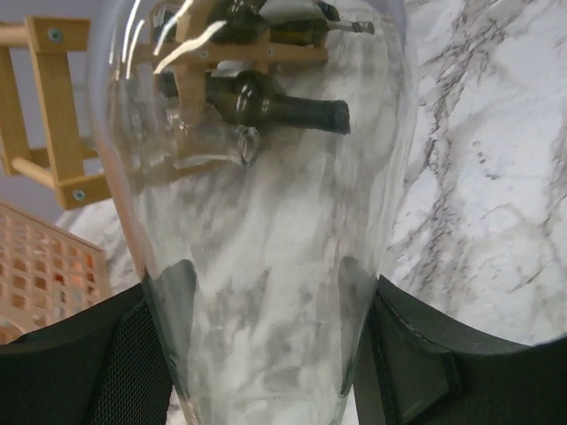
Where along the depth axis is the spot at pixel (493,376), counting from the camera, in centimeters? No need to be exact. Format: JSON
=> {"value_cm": 4}
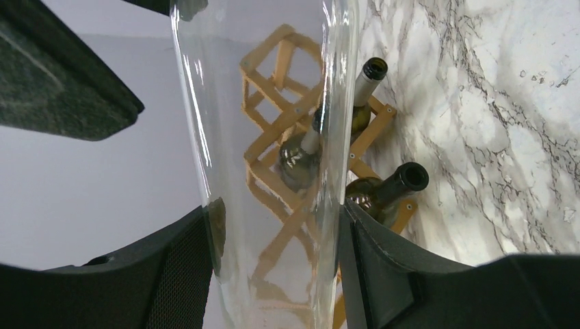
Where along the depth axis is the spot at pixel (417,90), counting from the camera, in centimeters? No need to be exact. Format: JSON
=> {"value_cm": 40}
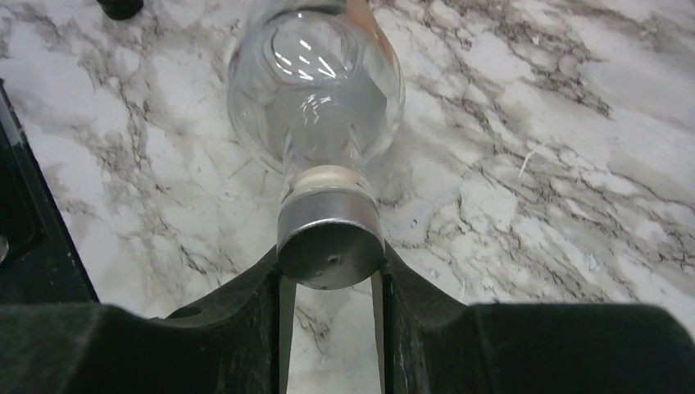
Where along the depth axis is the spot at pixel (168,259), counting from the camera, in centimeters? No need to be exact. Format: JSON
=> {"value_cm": 26}
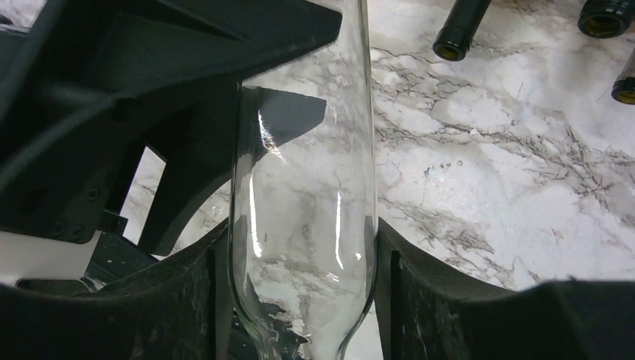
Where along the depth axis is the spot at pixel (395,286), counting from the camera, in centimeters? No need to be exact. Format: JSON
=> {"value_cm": 9}
